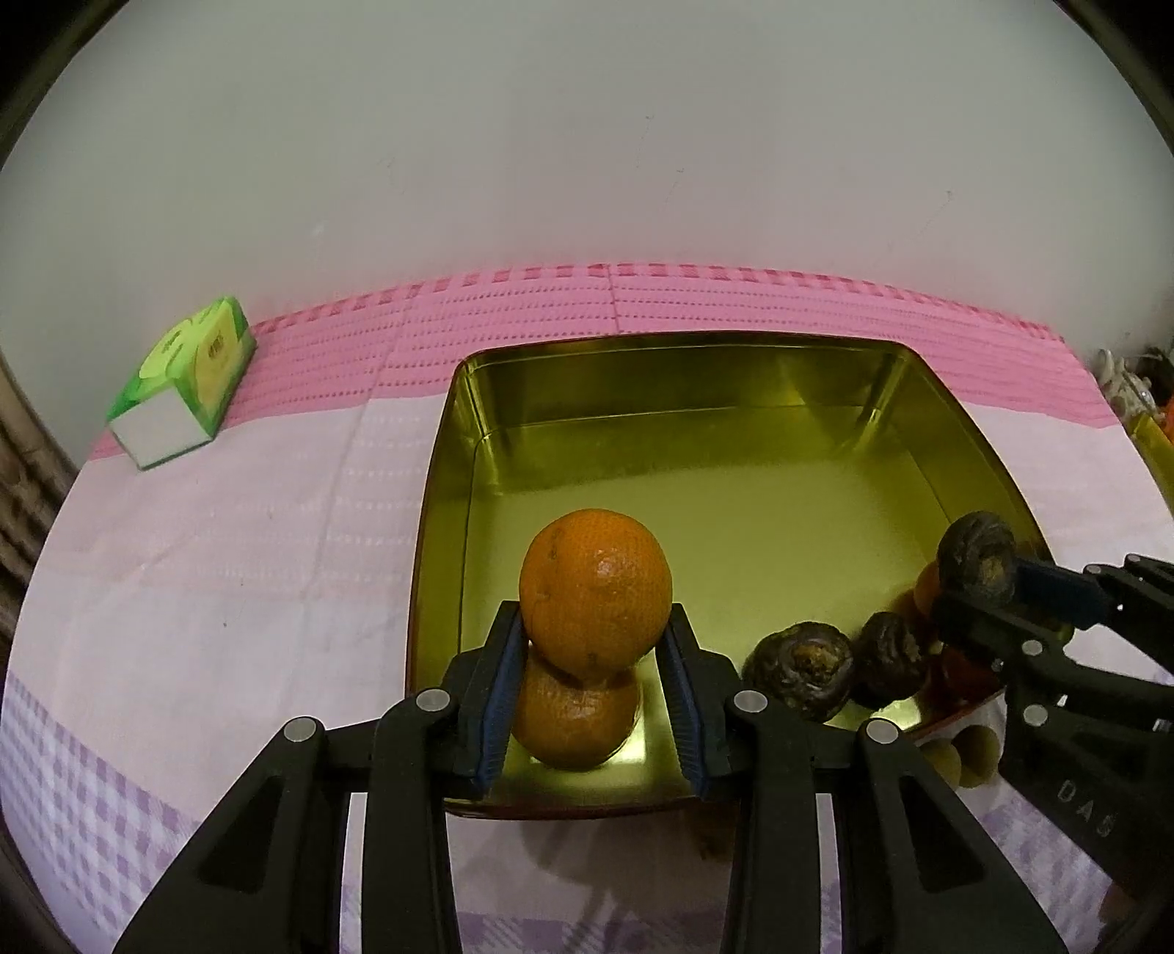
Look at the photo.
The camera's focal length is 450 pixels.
Q1. Can the hand, opened 0.6 inches, get around the large orange at column 596, row 581?
A1. no

Q2. What's the depth to the large orange at column 596, row 581? Answer in inches. Number only.
A2. 3.8

